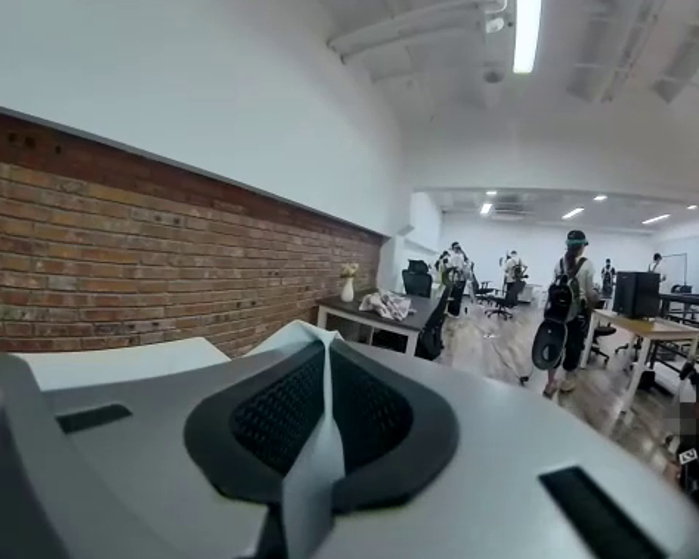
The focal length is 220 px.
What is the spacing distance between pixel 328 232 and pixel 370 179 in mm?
738

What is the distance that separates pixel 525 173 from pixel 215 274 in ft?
10.258

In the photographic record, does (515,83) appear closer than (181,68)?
No

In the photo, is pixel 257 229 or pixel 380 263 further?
pixel 380 263

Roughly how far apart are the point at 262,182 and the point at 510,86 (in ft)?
9.690

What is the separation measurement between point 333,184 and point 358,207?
0.452m

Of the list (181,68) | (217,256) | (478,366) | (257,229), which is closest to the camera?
(181,68)

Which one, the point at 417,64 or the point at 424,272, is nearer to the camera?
the point at 417,64

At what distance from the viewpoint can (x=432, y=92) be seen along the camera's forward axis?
6.699 feet

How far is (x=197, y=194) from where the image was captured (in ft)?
2.747

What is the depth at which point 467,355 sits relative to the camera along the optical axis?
281.9 cm

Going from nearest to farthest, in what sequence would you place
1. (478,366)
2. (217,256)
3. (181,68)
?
(181,68), (217,256), (478,366)

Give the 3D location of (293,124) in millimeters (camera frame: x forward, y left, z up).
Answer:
(1076, 322, 892)

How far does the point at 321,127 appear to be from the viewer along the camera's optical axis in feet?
4.233

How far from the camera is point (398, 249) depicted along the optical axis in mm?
2986

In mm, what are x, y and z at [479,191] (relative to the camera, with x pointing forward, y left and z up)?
(2427, -1631, 1022)

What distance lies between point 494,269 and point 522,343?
2.258 m

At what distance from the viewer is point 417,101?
2212 mm

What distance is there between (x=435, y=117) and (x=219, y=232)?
2.996 metres

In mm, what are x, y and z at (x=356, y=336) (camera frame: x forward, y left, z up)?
(2703, -91, -683)

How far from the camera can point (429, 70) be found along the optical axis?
1.567 meters

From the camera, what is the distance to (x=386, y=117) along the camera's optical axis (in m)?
2.213

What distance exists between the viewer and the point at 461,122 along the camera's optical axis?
2262mm
